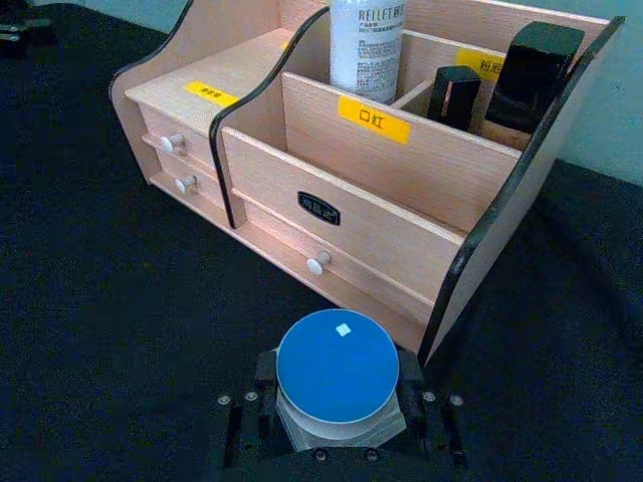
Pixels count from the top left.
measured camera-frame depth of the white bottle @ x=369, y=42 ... 0.226 m.
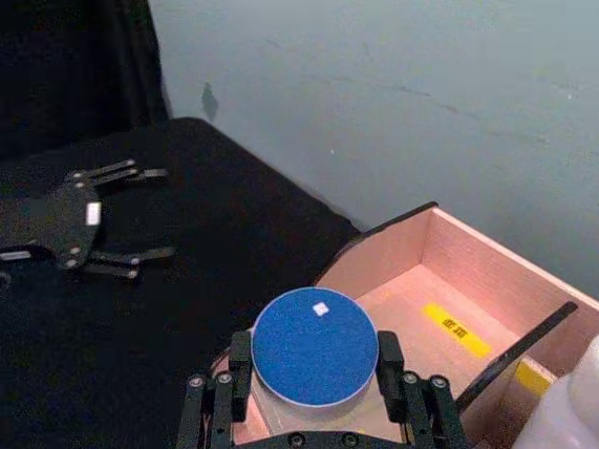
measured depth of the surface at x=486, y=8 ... 0.292 m.
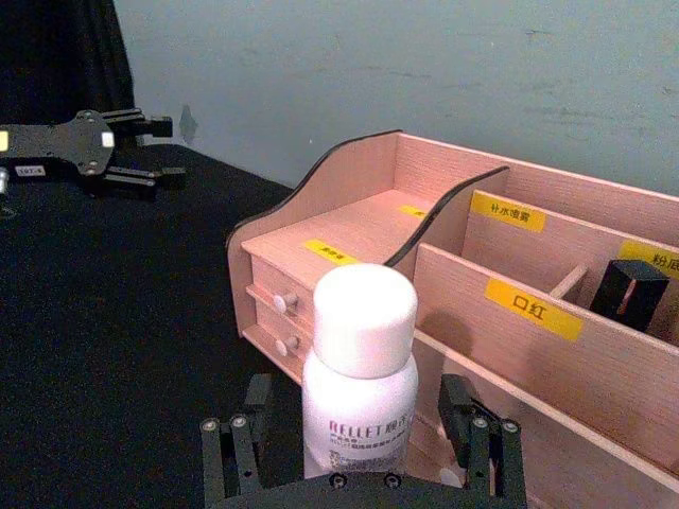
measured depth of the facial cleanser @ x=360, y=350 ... 0.132 m.
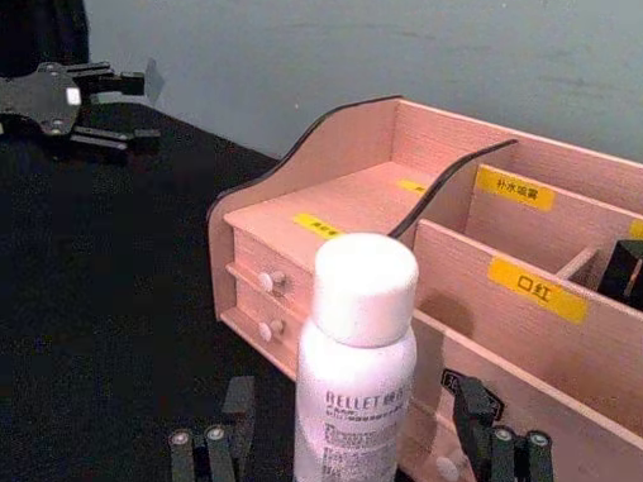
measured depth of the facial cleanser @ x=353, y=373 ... 0.164 m.
